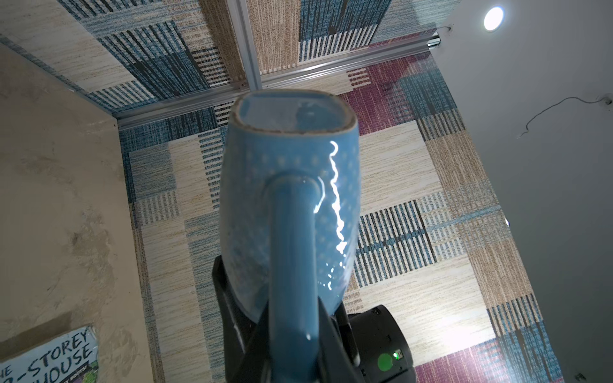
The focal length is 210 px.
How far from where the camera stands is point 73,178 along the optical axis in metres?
0.390

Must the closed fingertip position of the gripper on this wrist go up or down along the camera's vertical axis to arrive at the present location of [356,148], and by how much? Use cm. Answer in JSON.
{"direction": "up", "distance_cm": 6.3}

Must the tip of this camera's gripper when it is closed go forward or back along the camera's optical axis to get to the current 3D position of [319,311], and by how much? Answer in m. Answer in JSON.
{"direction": "back", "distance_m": 0.017}

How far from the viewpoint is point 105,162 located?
1.561 ft

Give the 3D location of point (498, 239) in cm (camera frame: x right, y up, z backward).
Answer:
(54.9, -13.6, -58.1)

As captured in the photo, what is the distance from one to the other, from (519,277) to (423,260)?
0.863 ft

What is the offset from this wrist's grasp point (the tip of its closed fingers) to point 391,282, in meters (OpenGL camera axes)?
(0.245, -0.184, -0.458)

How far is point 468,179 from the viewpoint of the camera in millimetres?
600

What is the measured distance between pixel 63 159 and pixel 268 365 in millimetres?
523

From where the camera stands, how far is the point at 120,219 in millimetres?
478

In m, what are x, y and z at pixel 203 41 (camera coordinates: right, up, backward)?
(-0.197, 0.289, -0.458)

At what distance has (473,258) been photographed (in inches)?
22.51

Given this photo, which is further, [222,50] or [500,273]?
[500,273]

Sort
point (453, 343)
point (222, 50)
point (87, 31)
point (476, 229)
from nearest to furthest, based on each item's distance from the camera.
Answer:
point (87, 31) → point (222, 50) → point (453, 343) → point (476, 229)

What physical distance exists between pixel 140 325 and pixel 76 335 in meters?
0.179

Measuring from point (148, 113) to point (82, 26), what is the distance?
23.7cm

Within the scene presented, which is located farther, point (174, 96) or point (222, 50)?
point (174, 96)

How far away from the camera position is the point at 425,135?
618mm

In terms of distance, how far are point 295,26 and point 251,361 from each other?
0.572 m

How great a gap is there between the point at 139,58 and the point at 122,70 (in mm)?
51

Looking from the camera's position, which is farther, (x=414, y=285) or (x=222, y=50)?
(x=414, y=285)

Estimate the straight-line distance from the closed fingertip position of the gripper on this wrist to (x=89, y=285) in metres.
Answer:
0.466

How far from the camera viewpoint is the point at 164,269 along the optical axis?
54.2cm

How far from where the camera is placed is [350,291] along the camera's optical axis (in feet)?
1.790

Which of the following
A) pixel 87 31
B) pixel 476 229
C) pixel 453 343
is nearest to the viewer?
pixel 87 31

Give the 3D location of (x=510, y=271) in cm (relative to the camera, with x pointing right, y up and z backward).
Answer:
(57.3, -21.5, -57.2)

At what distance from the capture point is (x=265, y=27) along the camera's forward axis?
46.8cm
